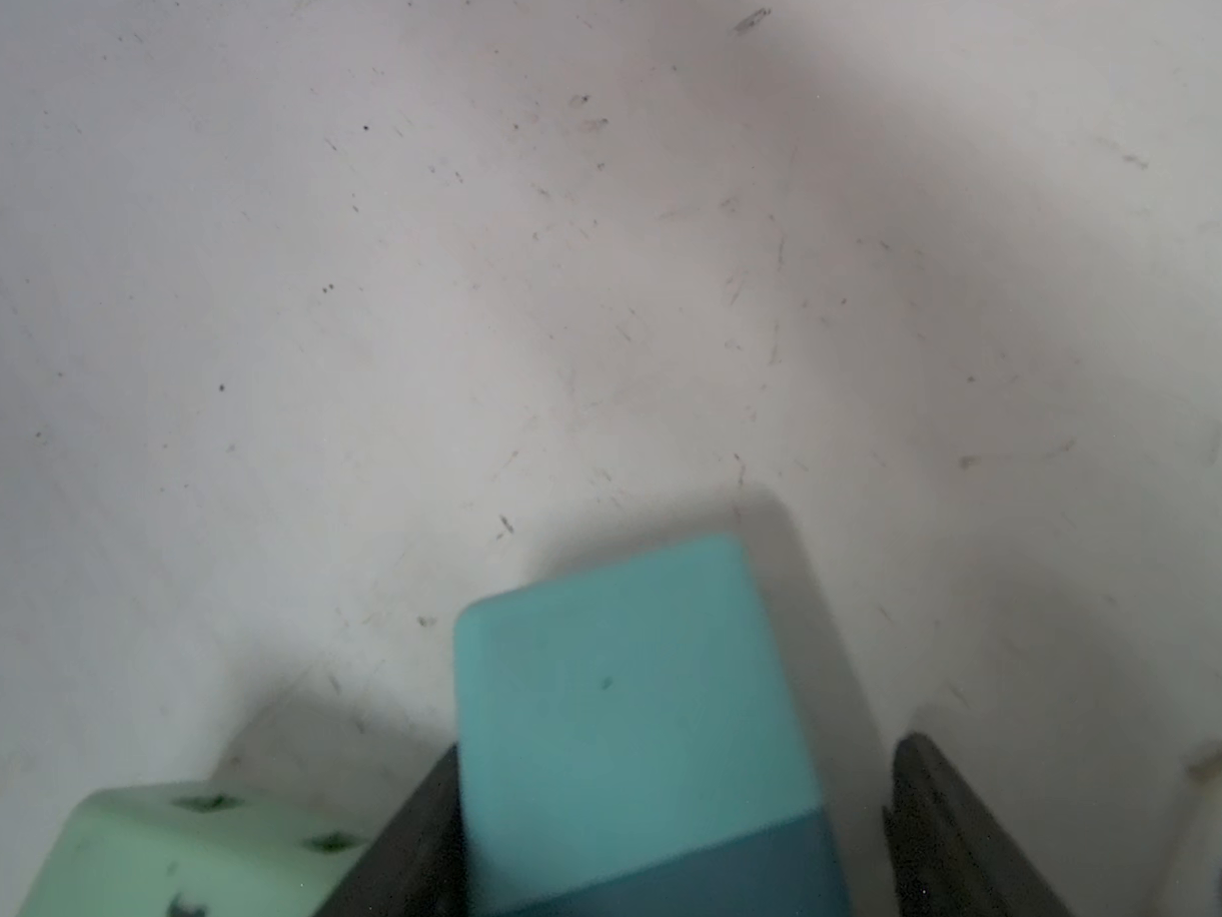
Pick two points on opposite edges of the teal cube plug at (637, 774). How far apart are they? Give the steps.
Actual size: about 4.0 cm
Opposite edges: (459, 791), (812, 758)
Apparent size = sqrt((812 - 459)^2 + (791 - 758)^2) = 355 px
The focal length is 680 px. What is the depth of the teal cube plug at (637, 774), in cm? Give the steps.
Depth = focal length * actual size / apparent size = 680 * 4.0 / 355 = 7.7 cm
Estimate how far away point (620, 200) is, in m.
0.140
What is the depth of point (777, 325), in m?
0.128
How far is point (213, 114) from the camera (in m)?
0.155
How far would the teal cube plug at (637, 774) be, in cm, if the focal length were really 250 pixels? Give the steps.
Depth = focal length * actual size / apparent size = 250 * 4.0 / 355 = 2.8 cm
